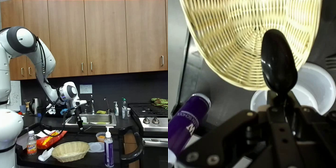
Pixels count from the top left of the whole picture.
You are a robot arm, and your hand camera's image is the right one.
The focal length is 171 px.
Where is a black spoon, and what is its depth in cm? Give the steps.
Pixel: (278, 61)
Opposite edges: (268, 30), (285, 94)
Apparent span = sqrt((285 - 268)**2 + (94 - 30)**2) = 66 px
Actual span ~ 6.1 cm
Depth = focal length * actual span / apparent span = 171 * 6.1 / 66 = 15.8 cm
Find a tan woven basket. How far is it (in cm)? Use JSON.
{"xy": [241, 46], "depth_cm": 27.8}
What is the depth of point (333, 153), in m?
0.077
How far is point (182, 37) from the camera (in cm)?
123.6
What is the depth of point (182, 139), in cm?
27.8
